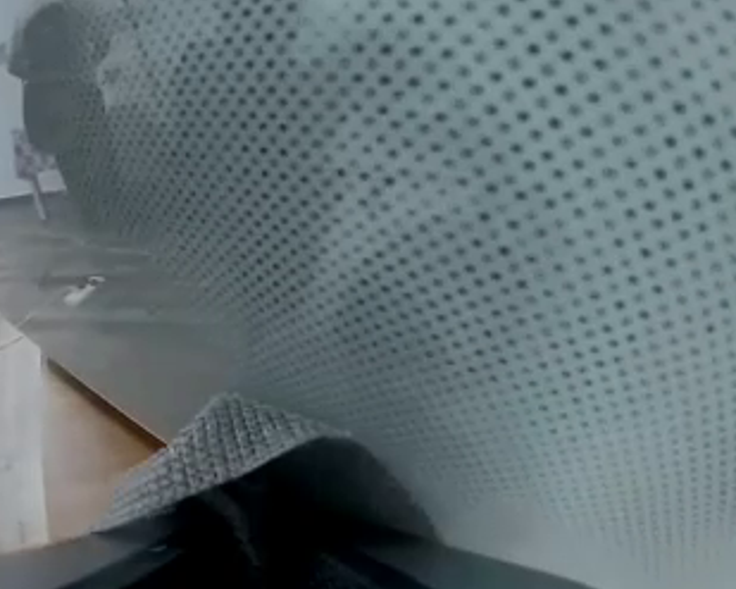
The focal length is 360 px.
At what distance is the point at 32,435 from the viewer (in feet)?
2.441

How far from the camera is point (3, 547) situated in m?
0.466

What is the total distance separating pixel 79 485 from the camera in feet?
0.362

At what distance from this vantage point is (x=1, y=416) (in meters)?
0.751

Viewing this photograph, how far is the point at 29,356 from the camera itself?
3.253 feet

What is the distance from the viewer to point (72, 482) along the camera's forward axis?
0.110m
